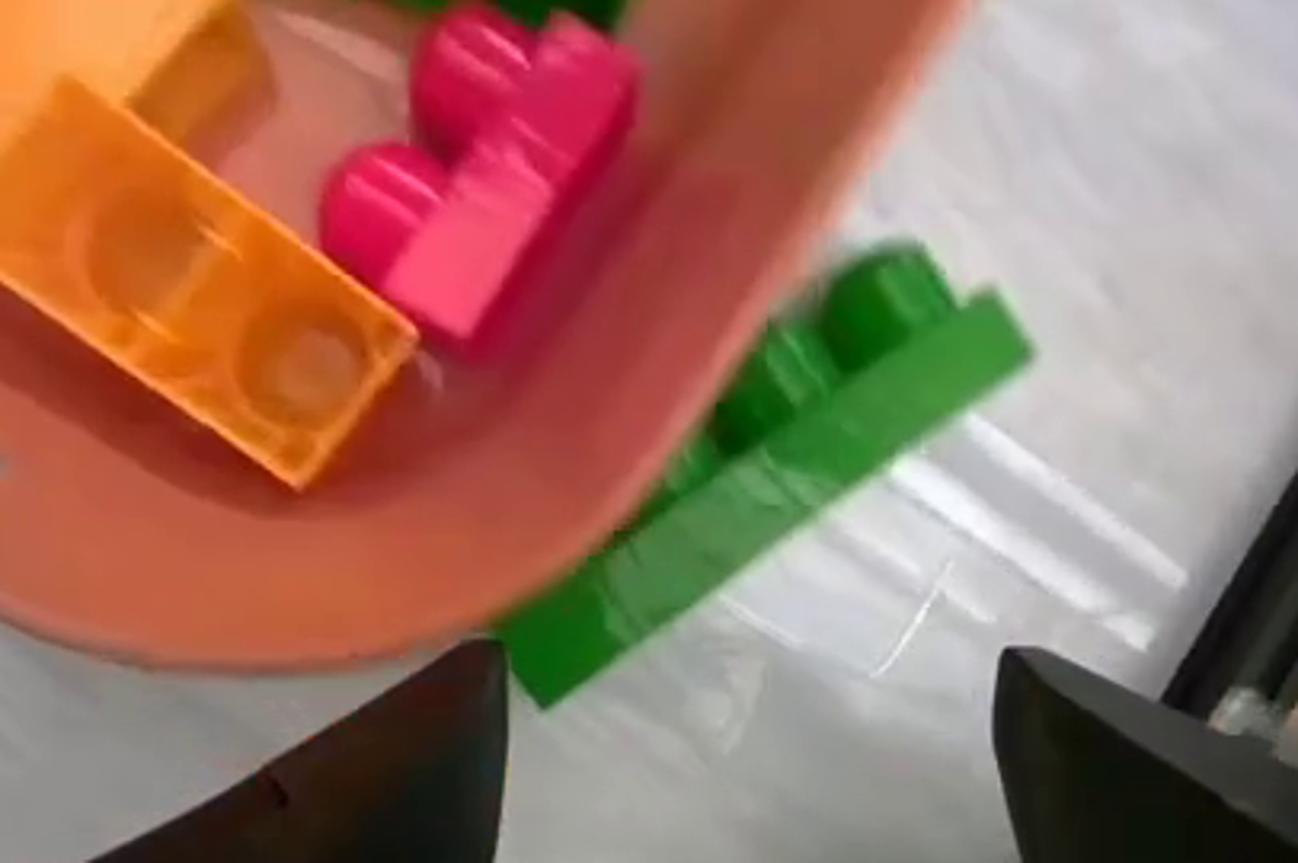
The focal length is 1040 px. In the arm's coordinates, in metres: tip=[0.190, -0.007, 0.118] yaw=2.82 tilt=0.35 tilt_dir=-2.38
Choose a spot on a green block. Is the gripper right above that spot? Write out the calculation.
Green block: pixel (711, 522)
Where the gripper would land: (632, 582)
Gap right in the image: about 0.016 m
Gap up in the image: about 0.013 m
Image right, in the arm's axes = (cos(yaw), sin(yaw)) = (cos(2.82), sin(2.82)) = (-0.949, 0.316)
Image up, in the arm's axes = (-sin(yaw), cos(yaw)) = (-0.316, -0.949)
Move = gap right * image right + gap up * image up = 0.016 * (-0.949, 0.316) + 0.013 * (-0.316, -0.949) = (-0.019, -0.007) m
Target = tip + move = (0.190, -0.007) + (-0.019, -0.007) = (0.171, -0.014) m
Distance to move = sqrt((-0.019)^2 + (-0.007)^2) = 0.02025 m
Lined up (within 0.02 m)? 0.02025 >= 0.02, so no
